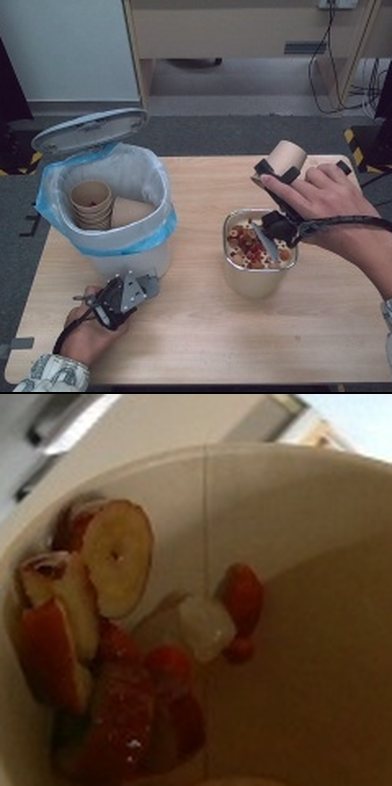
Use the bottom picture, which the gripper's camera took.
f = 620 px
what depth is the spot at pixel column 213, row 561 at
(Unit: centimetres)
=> 12.3 cm
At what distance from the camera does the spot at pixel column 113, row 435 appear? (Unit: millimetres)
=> 1459 mm
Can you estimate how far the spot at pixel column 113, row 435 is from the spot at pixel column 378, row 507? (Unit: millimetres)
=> 1416 mm
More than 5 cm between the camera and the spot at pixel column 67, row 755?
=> yes
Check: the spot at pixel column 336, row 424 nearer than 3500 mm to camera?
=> yes
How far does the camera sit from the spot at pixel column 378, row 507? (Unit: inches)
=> 4.1 in
